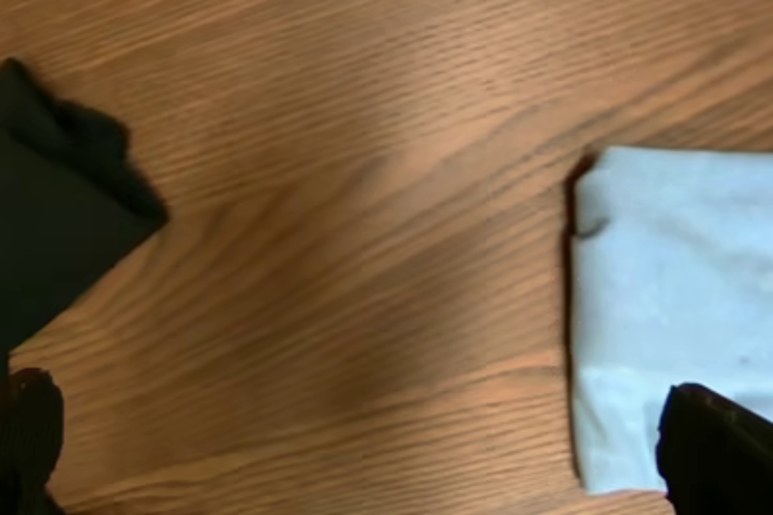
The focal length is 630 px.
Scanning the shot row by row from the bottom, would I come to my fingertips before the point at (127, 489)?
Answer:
No.
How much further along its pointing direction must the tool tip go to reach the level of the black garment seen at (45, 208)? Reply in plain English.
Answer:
Ignoring sideways offset, the black garment seen at (45, 208) is ahead of the fingertips along the gripper's axis by 179 millimeters.
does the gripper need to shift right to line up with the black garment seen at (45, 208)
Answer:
no
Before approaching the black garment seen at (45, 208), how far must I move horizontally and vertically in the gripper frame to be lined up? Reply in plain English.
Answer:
Aligning the claw with the black garment seen at (45, 208) in the gripper's frame takes 144 millimeters left and 63 millimeters down.
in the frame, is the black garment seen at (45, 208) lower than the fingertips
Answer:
No.
